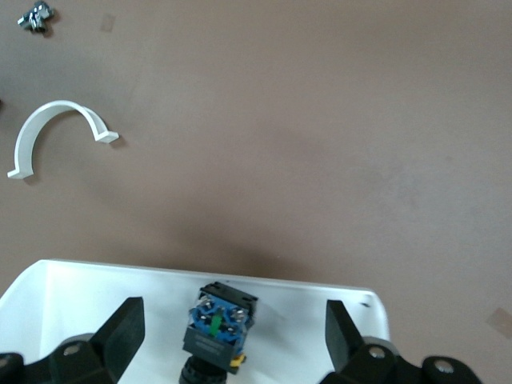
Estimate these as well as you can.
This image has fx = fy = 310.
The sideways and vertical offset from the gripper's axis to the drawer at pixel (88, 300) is 0.122 meters left and 0.034 meters down.
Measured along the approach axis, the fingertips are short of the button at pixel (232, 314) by 0.023 meters.
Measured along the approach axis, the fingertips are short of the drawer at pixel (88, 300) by 0.076 meters.
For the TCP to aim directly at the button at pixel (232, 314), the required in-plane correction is 0.005 meters left and 0.017 meters down.
